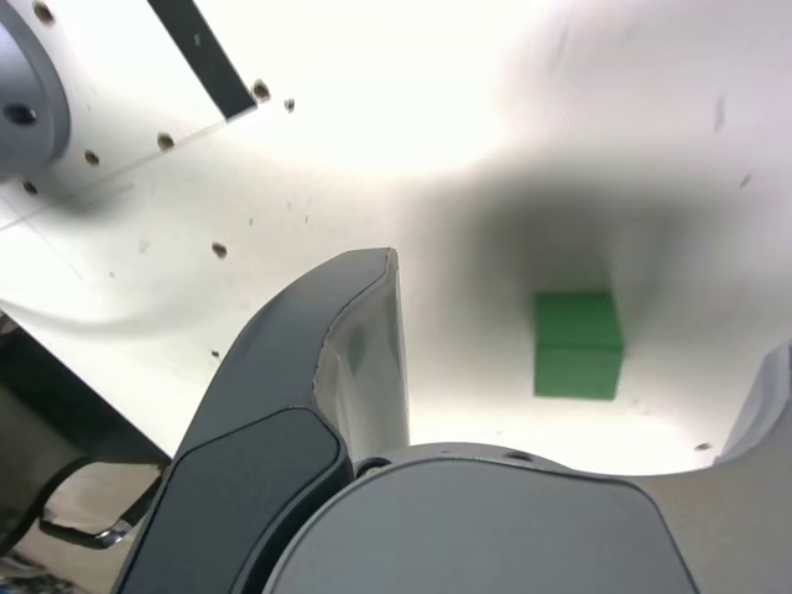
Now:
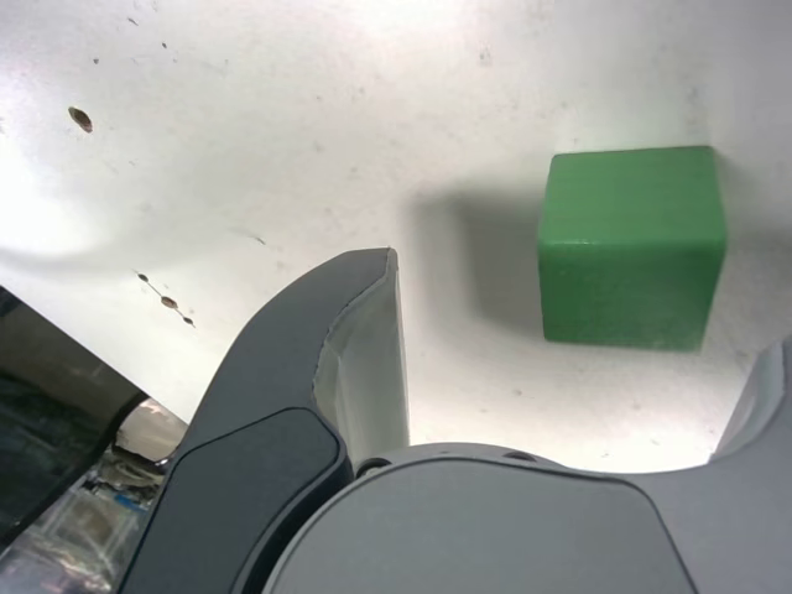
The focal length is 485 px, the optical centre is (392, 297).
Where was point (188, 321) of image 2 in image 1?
hidden
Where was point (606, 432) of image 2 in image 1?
[556, 458]
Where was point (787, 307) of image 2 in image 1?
[655, 374]
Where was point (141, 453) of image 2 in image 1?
[77, 527]
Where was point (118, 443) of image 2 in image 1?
[46, 518]
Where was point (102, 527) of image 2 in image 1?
out of view
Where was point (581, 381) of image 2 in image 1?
[541, 423]
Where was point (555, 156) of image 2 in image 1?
[535, 294]
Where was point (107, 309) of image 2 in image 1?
[163, 378]
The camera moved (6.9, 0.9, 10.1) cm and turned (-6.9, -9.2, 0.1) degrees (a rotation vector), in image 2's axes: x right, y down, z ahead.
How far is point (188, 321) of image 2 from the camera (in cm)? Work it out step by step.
Match in image 1: hidden, so can't triangulate
Depth ≈ 29.3 cm
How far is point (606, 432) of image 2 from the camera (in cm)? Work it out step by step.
Match in image 1: (556, 458)
Lens distortion: small
Corrected for the turn = (556, 458) rotated by (6.9, 9.2, -0.1) degrees = (642, 404)
Disparity in x = 642 - 606 = 36 px
Pixels from centre = 642 - 392 = 250 px
Depth = (focal length * move right - pixels from centre * move ahead) / disparity = (485 * 6.9 - 250 * 10.1) / 36 = (3346.5 - 2525) / 36 = 821.5 / 36 = 22.8 cm
